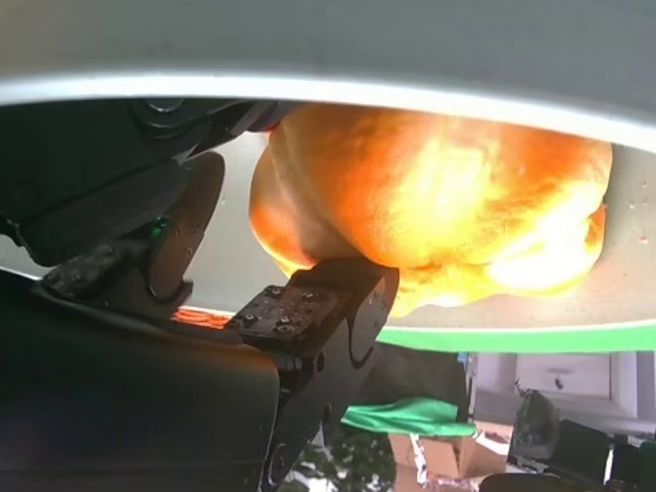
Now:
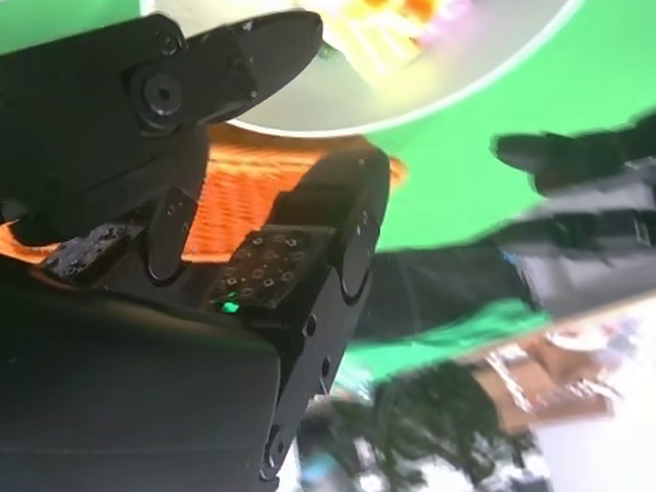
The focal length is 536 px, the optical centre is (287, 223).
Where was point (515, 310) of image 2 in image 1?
[444, 414]
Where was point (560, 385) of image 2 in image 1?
[464, 477]
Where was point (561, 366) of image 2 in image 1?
[472, 461]
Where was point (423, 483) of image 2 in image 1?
out of view
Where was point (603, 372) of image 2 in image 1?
hidden
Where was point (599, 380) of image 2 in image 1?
hidden
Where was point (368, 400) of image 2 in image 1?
hidden
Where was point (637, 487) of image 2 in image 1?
out of view
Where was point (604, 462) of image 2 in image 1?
out of view
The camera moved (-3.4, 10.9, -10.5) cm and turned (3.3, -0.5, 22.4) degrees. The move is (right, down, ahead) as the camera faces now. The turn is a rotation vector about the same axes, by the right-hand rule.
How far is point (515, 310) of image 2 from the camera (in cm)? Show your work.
Same point in image 1: (444, 414)
Lens distortion: small
With the camera's turn undone = (444, 414) rotated by (-3.3, 0.5, -22.4) degrees = (520, 372)
Shift in y = 372 - 310 = 62 px
Pixels from centre = 372 - 223 = 149 px
Depth = (focal length * move down - pixels from centre * move ahead) / shift = (536 * 10.9 - 149 * (-10.5)) / 62 = (5842.4 - (-1564.5)) / 62 = 7406.9 / 62 = 119.5 cm
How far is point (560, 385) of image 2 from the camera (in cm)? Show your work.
Same point in image 1: (464, 477)
Lens distortion: small
With the camera's turn undone = (464, 477) rotated by (-3.3, 0.5, -22.4) degrees = (566, 425)
Shift in y = 425 - 385 = 40 px
Pixels from centre = 425 - 223 = 202 px
Depth = (focal length * move down - pixels from centre * move ahead) / shift = (536 * 10.9 - 202 * (-10.5)) / 40 = (5842.4 - (-2121)) / 40 = 7963.4 / 40 = 199.1 cm
